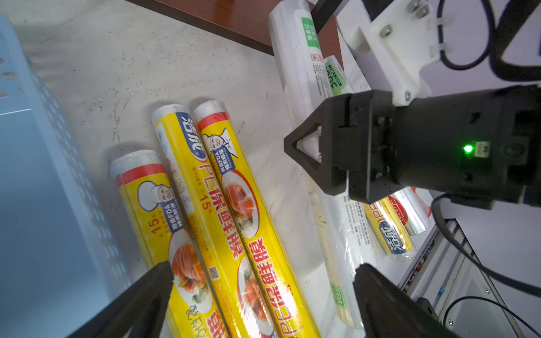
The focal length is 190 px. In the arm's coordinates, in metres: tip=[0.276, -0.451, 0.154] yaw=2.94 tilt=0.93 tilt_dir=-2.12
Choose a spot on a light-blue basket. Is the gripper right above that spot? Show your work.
Light-blue basket: pixel (64, 273)
Where the gripper would land: (224, 262)
Offset right in the picture ≈ -0.124 m
Offset up in the picture ≈ -0.007 m
Picture right, in the arm's axes = (cos(yaw), sin(yaw)) = (cos(2.94), sin(2.94)) = (-0.980, 0.200)
Picture up, in the arm's axes = (-sin(yaw), cos(yaw)) = (-0.200, -0.980)
Move = offset right * picture right + offset up * picture up = -0.124 * (-0.980, 0.200) + (-0.007) * (-0.200, -0.980) = (0.123, -0.018) m
Goal = tip + move = (0.276, -0.451) + (0.123, -0.018) = (0.399, -0.469) m
Length of the move = sqrt(0.123^2 + (-0.018)^2) = 0.124 m
Lined up (within 0.02 m)? 0.124 >= 0.02, so no
